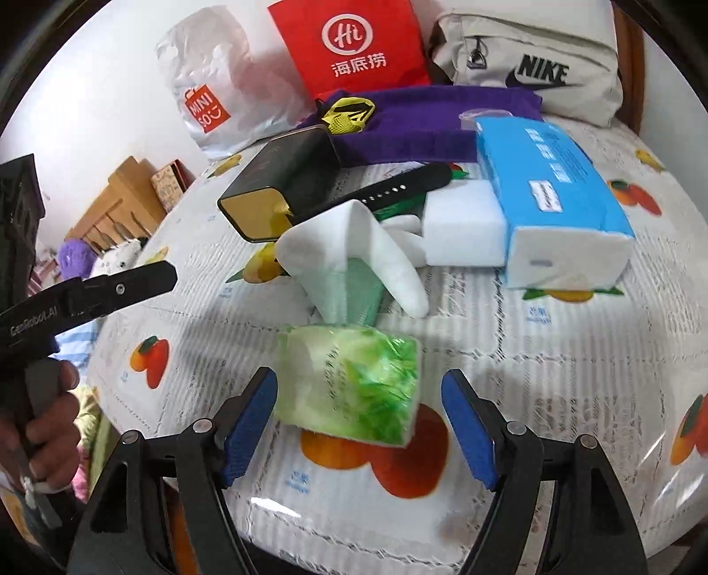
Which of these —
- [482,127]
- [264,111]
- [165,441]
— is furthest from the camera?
[264,111]

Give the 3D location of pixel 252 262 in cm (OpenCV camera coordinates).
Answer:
(-10.3, -3.6, 24.6)

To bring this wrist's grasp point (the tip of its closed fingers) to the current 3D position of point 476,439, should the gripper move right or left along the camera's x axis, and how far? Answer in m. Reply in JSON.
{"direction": "right", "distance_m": 0.036}

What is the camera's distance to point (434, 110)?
0.330m

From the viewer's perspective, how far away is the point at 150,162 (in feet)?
2.189

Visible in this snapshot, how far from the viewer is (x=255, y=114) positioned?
38.6cm

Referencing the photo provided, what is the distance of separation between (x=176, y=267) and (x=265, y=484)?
0.951 ft

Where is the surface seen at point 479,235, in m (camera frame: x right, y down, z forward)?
(0.069, -0.038, 0.144)

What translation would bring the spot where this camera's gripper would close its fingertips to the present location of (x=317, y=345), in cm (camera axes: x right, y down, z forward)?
(-2.3, -1.4, 0.5)

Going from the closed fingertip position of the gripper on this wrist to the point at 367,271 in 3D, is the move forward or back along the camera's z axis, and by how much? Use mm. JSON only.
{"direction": "forward", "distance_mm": 34}

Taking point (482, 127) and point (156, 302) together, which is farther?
point (156, 302)

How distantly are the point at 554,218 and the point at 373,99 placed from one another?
402 mm

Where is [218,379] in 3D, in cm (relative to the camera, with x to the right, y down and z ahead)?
(-10.9, 6.0, 18.4)

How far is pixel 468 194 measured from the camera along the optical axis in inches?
6.51

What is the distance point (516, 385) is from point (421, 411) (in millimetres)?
56

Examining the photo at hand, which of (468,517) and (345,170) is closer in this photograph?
(468,517)

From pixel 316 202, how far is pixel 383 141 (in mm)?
100

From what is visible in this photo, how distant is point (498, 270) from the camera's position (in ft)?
0.561

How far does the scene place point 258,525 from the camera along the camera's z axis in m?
0.118

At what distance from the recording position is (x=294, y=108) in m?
0.422

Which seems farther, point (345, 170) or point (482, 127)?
point (345, 170)

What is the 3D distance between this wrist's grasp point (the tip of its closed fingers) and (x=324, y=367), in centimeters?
1.9

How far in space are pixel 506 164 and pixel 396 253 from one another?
9.9cm

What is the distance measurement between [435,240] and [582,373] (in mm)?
123

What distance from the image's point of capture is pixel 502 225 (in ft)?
0.442

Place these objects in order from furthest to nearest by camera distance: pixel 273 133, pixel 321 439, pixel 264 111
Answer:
pixel 273 133
pixel 264 111
pixel 321 439

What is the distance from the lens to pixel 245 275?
238mm
